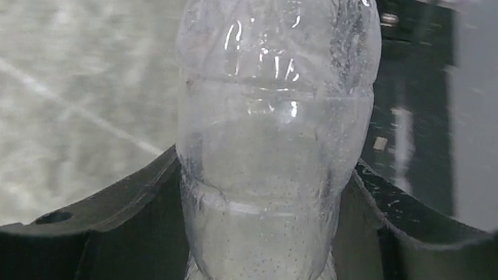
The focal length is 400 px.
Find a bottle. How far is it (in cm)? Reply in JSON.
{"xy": [278, 38], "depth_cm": 8.8}
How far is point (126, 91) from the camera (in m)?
0.34
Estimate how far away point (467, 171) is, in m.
0.36
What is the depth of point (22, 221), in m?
0.30
